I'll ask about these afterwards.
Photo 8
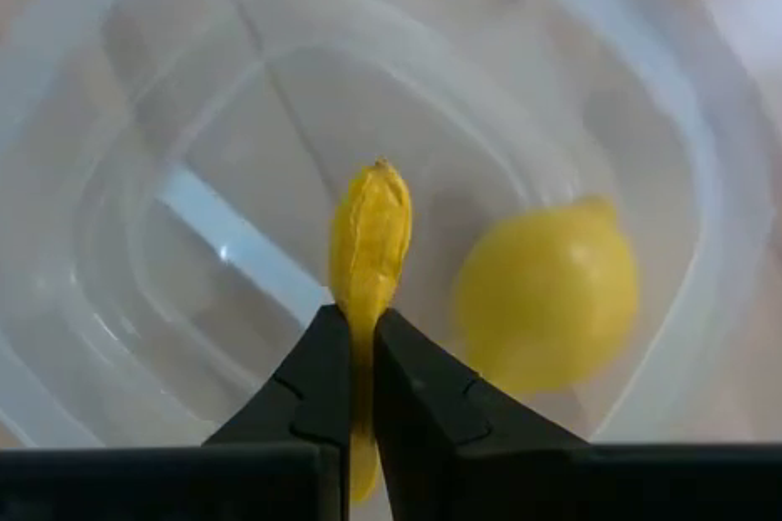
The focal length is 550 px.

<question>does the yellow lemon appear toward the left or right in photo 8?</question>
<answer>Right.</answer>
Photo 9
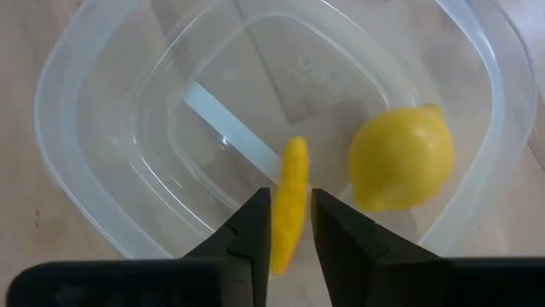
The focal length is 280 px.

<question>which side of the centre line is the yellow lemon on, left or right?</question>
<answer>Right.</answer>
